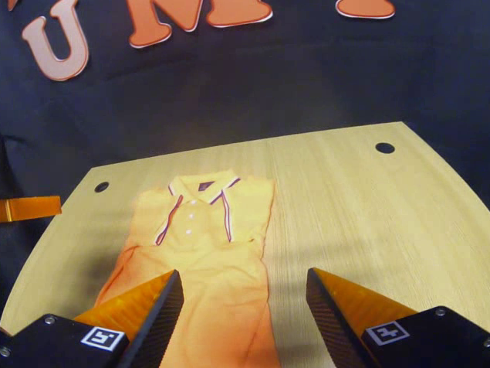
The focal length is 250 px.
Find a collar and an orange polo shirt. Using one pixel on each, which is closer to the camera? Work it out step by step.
Collar: at (216, 182), depth ≈ 58.5 cm
Orange polo shirt: at (202, 216), depth ≈ 49.6 cm
Comparison: 49.6 < 58.5
Closer: orange polo shirt
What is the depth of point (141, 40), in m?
0.504
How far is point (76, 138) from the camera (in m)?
0.742
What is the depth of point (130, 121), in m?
0.696
